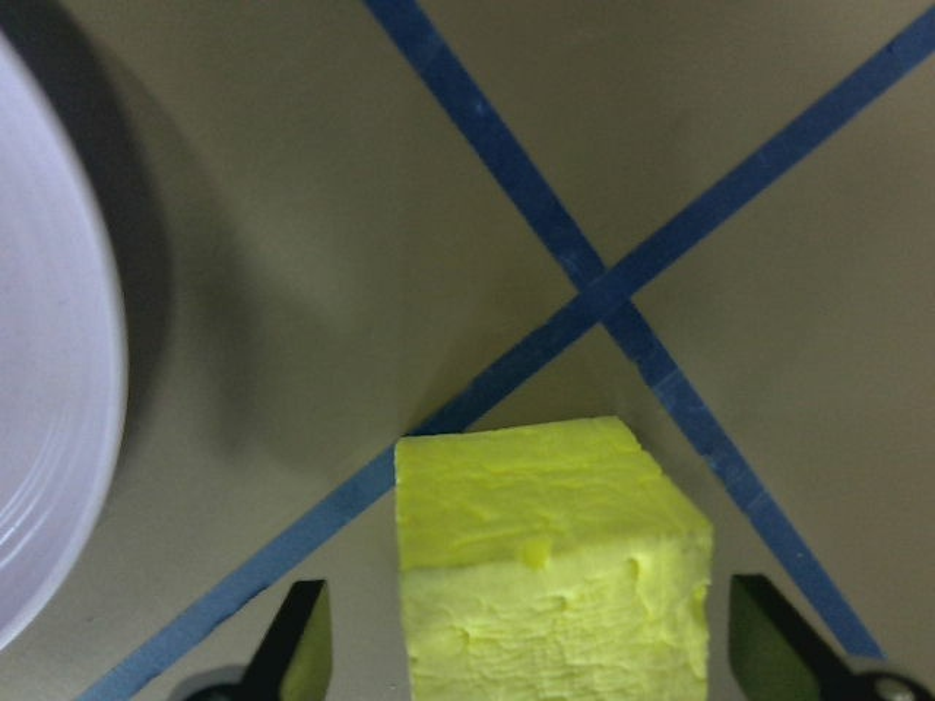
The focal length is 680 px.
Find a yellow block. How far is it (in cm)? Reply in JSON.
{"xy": [547, 579], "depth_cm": 13.0}
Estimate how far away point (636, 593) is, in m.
0.13
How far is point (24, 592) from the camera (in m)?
0.15
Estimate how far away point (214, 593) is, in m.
0.18
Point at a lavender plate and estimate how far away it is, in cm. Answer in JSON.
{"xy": [50, 440], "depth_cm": 15.9}
